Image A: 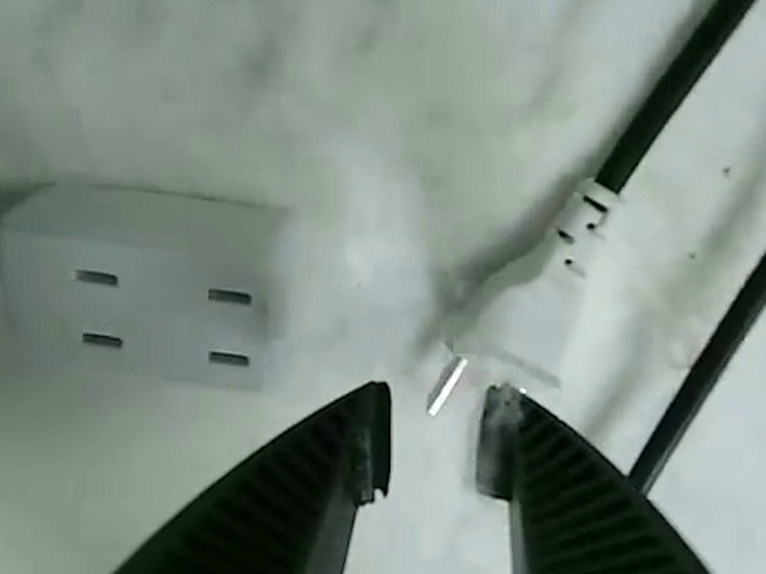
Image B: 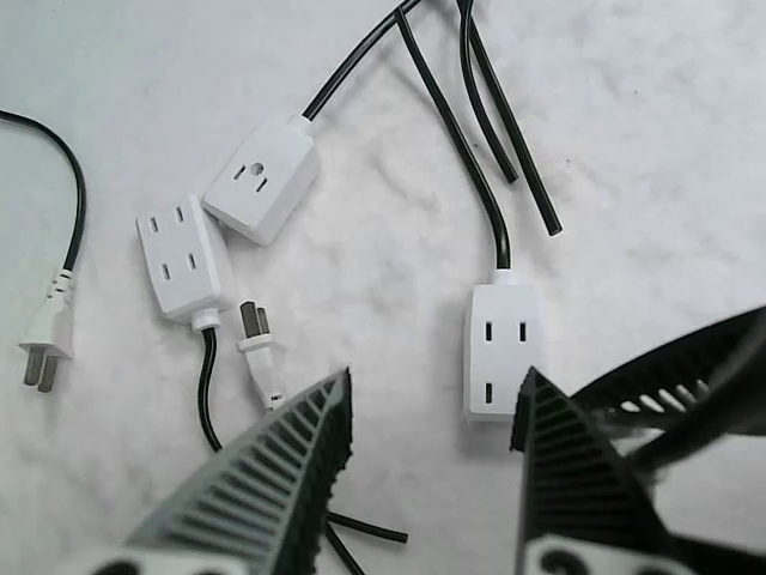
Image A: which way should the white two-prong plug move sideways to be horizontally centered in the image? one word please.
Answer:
left
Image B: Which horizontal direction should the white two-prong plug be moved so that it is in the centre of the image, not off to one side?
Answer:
right
